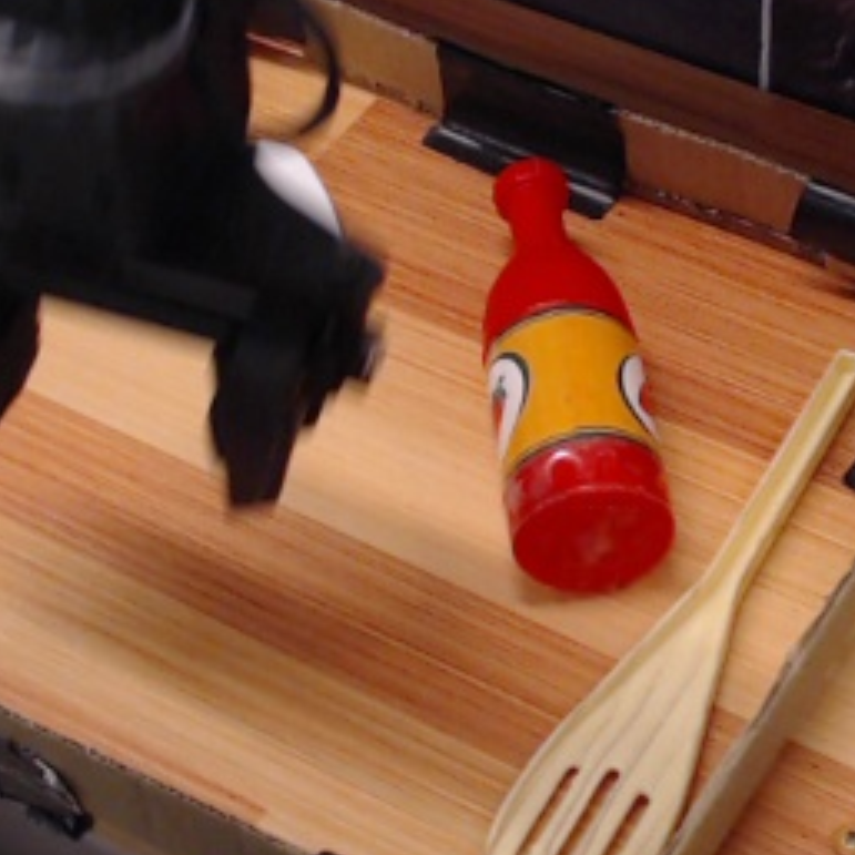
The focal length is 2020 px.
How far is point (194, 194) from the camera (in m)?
0.353
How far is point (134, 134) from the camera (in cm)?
31.9
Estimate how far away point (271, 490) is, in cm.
38.3
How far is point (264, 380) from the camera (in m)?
0.352
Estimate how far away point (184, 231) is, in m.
0.347
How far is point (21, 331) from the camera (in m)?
0.401
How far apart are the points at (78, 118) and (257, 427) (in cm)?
7.8
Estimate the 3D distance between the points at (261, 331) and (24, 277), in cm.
4.8
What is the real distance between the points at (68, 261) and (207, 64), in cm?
4.1
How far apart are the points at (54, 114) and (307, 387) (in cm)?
7.8
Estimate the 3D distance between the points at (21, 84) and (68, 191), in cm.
3.2
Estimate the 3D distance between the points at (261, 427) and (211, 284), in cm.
3.3
